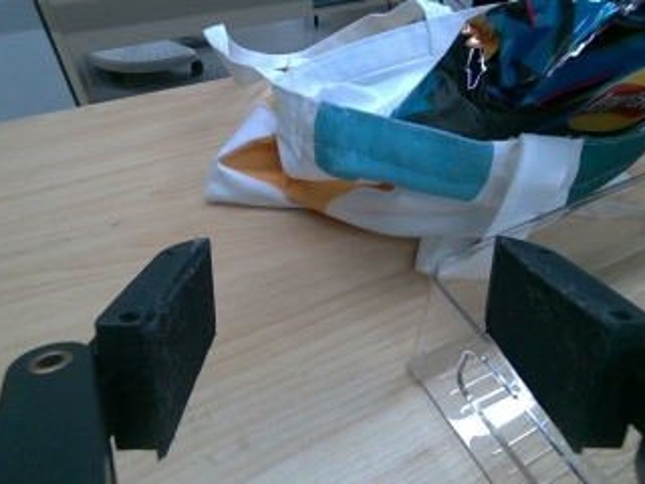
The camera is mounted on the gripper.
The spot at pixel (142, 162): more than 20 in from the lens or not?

Nope.

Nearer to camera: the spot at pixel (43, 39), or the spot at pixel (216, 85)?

Going with the spot at pixel (216, 85).

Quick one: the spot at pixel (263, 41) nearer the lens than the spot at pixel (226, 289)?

Nope.

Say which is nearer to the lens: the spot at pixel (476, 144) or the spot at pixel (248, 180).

Looks like the spot at pixel (476, 144).

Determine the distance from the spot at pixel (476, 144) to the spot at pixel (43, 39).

It comes to 52.5 in.

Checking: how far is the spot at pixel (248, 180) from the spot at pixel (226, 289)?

They're about 3.5 in apart.

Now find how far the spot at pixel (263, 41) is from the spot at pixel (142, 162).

73.7 in or so.

